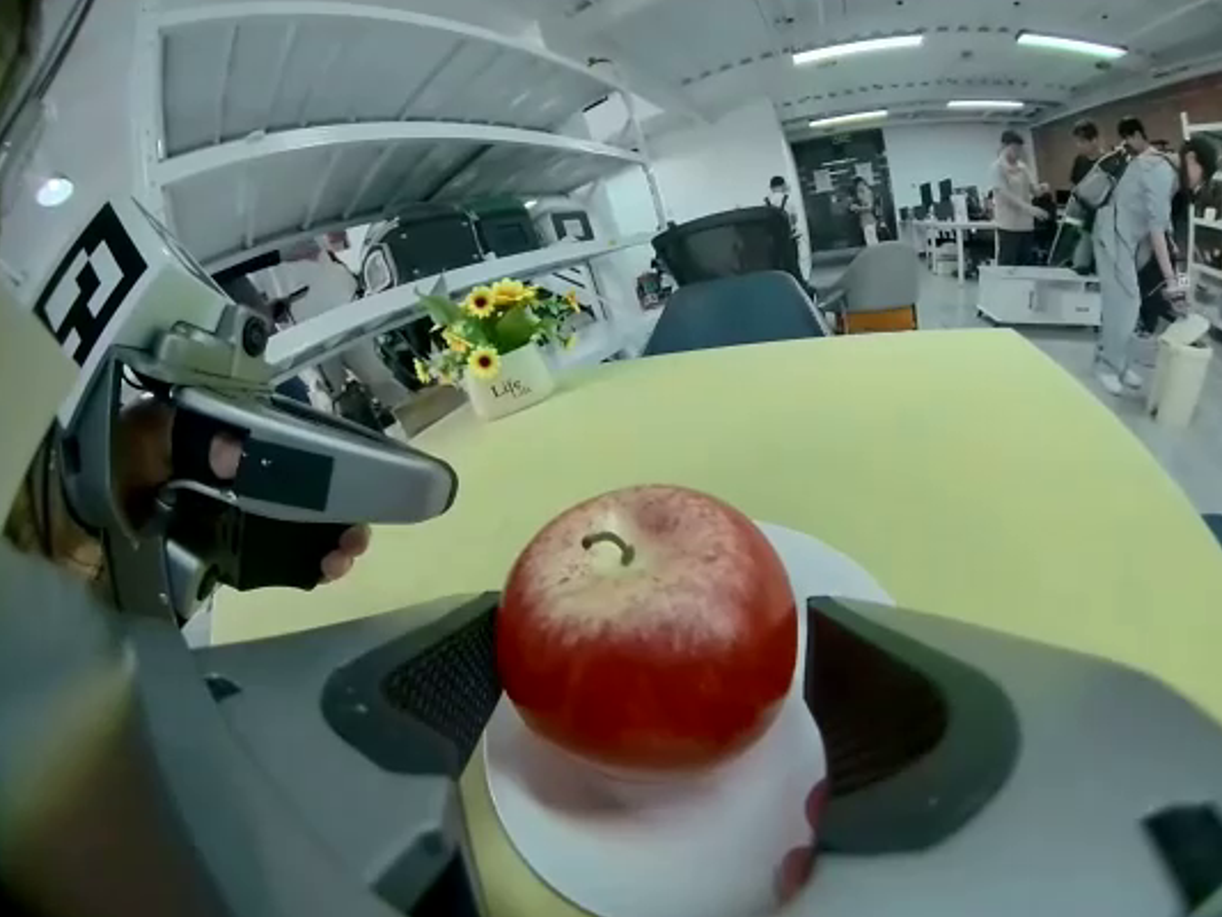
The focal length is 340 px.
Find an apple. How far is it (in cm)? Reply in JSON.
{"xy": [647, 615], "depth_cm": 5.7}
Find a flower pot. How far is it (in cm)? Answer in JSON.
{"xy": [526, 379], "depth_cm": 43.8}
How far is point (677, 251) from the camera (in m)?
1.054
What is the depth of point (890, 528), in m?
0.144
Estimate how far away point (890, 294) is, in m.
1.149
